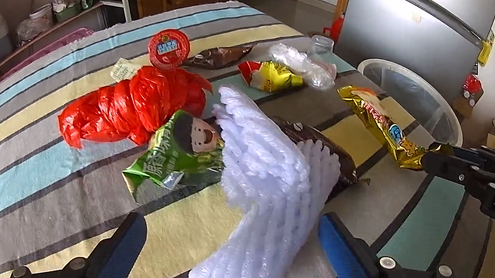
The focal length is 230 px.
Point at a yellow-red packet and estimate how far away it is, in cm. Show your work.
Position in the image: (271, 76)
Endpoints: (242, 77), (300, 76)
Span in pixels = √((300 − 242)² + (77 − 76)²) = 58 px
Physical span ≈ 5.4 cm
Depth = focal length × physical span ÷ span in pixels = 230 × 5.4 ÷ 58 = 21.4 cm
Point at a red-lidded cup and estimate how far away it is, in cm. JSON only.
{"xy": [168, 48], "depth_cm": 22.4}
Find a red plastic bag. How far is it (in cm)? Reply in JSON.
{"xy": [130, 109], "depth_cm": 14.7}
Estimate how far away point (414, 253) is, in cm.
11.8
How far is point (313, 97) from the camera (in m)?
0.217
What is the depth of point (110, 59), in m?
0.261
